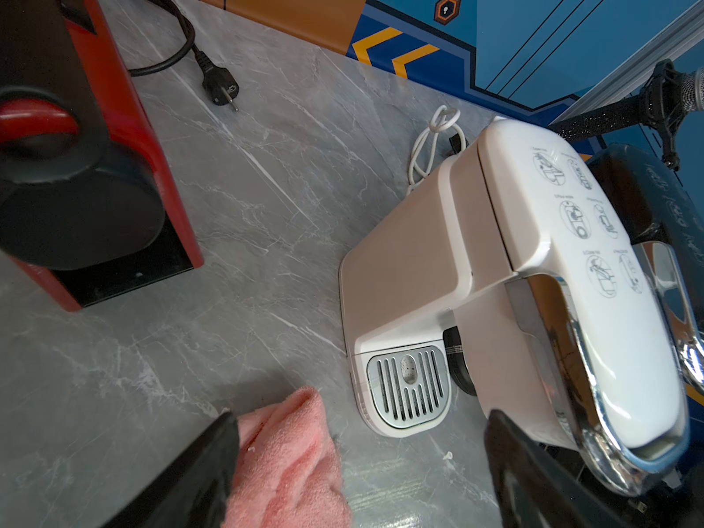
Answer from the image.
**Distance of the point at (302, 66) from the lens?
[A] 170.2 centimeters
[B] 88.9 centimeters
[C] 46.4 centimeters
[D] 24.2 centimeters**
C

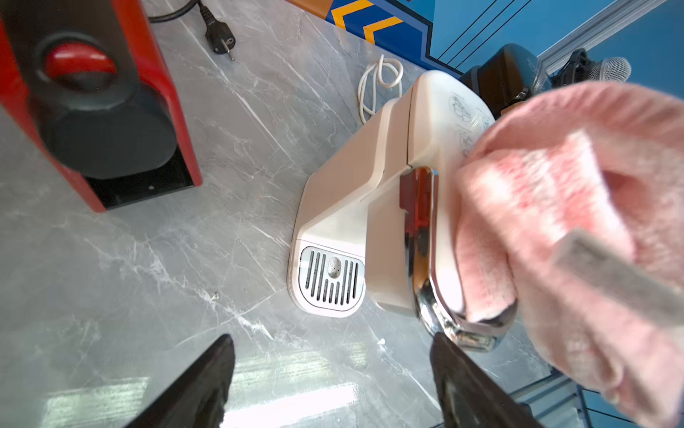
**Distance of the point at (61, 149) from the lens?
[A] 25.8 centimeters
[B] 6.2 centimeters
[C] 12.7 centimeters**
C

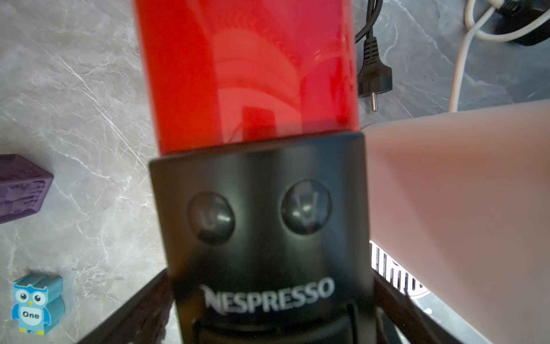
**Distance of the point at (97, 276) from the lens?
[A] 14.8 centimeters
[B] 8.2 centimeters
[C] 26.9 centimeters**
C

